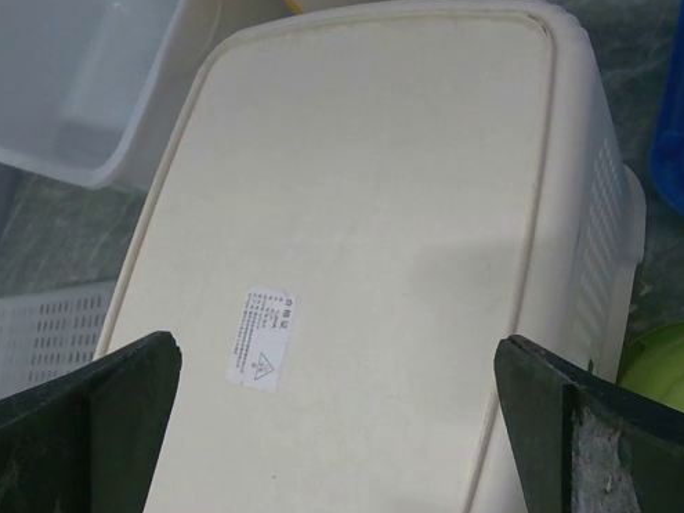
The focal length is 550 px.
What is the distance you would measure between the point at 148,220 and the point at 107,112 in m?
0.49

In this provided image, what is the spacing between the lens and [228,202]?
0.29 m

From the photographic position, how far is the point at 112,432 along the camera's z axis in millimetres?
107

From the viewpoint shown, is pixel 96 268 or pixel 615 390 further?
pixel 96 268

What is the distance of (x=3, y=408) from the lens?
0.294ft

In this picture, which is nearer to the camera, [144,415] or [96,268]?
[144,415]

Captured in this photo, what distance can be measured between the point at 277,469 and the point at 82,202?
595 millimetres

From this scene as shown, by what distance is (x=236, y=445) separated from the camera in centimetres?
24.6

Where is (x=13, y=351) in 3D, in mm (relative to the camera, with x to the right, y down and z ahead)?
(-315, 92, 522)

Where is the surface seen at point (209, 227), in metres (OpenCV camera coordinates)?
(-0.071, -0.015, 0.294)

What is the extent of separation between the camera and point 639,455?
76mm

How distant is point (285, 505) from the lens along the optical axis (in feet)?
0.74

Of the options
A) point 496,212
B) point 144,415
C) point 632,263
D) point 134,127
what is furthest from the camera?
point 134,127

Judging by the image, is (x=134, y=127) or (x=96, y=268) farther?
(x=96, y=268)

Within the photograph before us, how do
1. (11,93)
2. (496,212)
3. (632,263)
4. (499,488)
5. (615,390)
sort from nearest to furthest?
(615,390) → (499,488) → (496,212) → (632,263) → (11,93)

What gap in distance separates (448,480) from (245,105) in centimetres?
22.0

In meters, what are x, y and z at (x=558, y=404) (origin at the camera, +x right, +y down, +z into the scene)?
(0.043, 0.029, 0.105)

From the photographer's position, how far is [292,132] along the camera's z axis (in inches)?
11.12

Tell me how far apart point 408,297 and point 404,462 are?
6.4 cm

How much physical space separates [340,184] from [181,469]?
15.6 centimetres

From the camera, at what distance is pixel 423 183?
234 mm

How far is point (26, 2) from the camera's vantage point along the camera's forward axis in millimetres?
743

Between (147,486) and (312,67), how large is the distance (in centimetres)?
22.5
